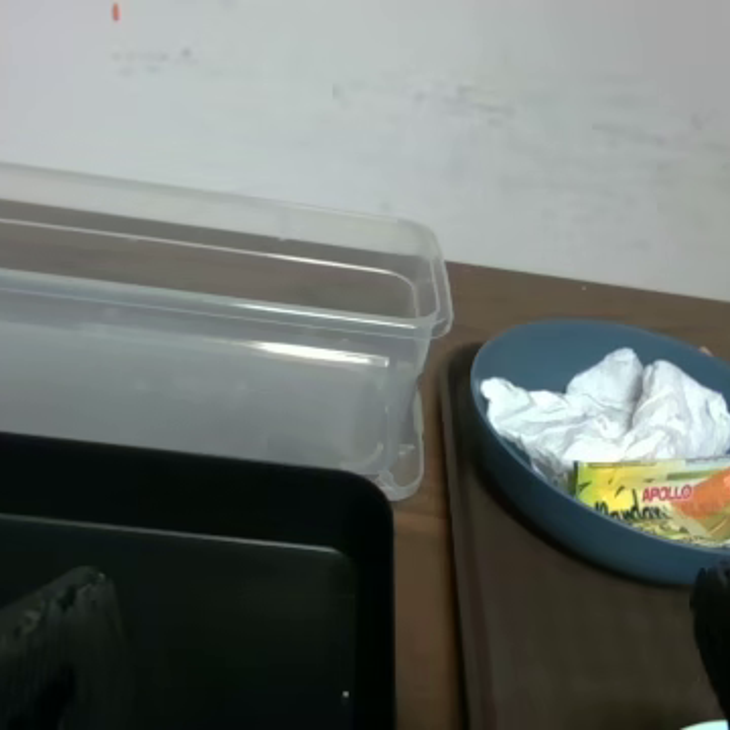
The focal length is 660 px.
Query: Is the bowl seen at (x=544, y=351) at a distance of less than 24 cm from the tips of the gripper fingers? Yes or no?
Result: No.
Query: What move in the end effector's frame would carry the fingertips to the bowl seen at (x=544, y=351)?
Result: Right: 9.4 cm; down: 11.1 cm; forward: 32.5 cm.
